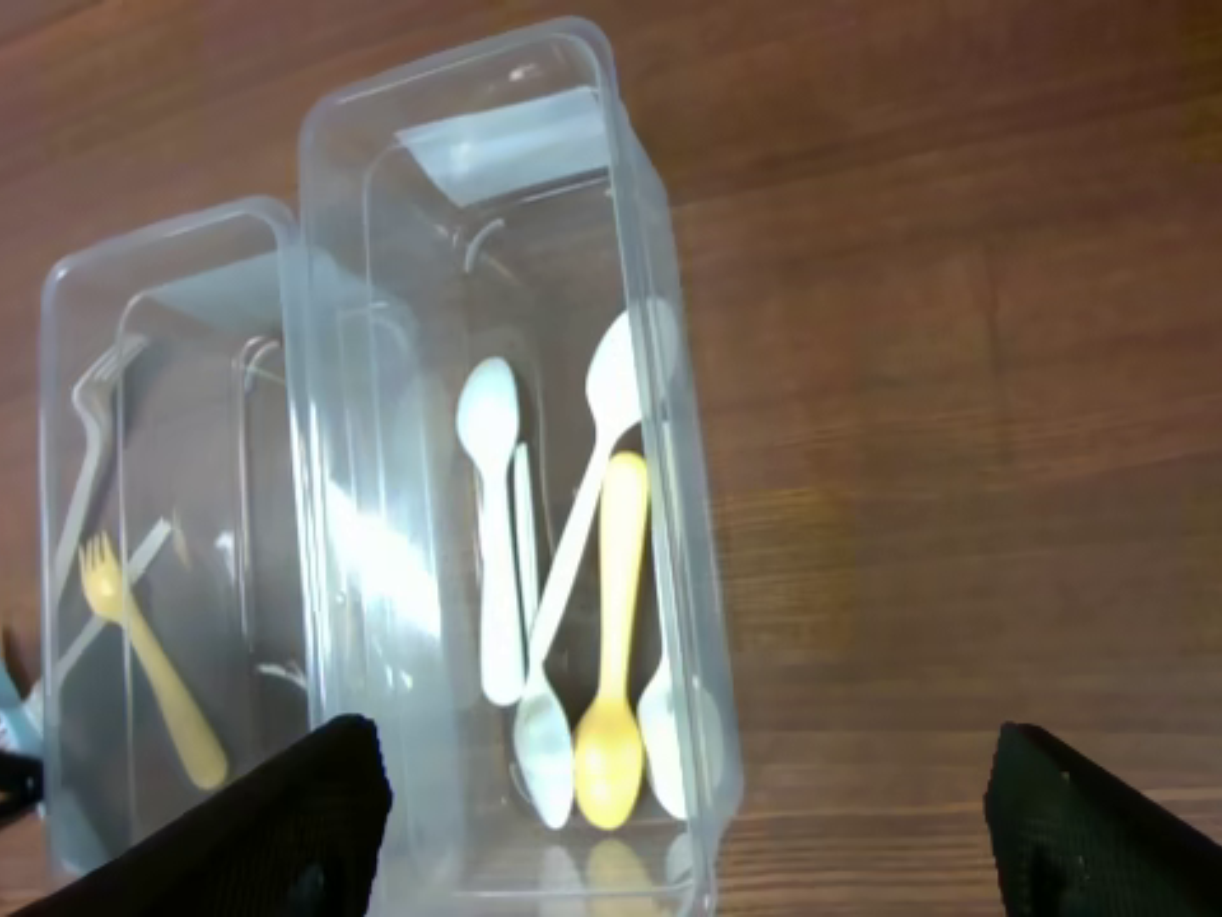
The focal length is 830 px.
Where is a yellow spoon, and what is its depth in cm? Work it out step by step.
Location: (609, 737)
Endpoints: (608, 829), (615, 457)
Apparent size = √((615 - 608)² + (829 - 457)²) = 372 px
Physical size ≈ 15.7 cm
Depth = focal length · physical size / apparent size = 830 · 15.7 / 372 = 35.0 cm
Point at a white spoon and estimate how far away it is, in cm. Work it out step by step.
Location: (484, 416)
Endpoints: (486, 360), (493, 701)
Apparent size = √((493 - 486)² + (701 - 360)²) = 341 px
Physical size ≈ 15.6 cm
Depth = focal length · physical size / apparent size = 830 · 15.6 / 341 = 38.0 cm
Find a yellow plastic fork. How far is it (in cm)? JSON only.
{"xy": [113, 602], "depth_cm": 44.1}
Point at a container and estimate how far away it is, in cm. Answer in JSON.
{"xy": [484, 212], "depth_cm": 40.3}
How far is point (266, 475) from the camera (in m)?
0.42
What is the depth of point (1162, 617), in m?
0.31
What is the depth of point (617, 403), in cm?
36.8
